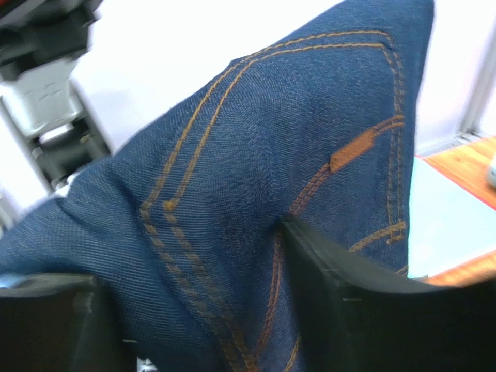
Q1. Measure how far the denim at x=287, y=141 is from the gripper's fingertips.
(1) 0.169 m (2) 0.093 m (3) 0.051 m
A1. (3) 0.051 m

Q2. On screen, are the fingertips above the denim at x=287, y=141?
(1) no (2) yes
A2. (1) no

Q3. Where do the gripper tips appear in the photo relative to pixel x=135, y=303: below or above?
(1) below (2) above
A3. (2) above

